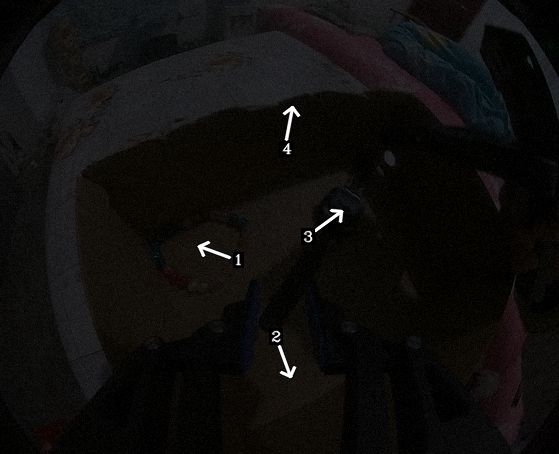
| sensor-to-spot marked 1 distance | 19.3 cm |
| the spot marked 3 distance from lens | 20.1 cm |
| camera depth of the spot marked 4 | 13.2 cm |
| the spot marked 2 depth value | 16.7 cm |
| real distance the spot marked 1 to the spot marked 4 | 14.4 cm |
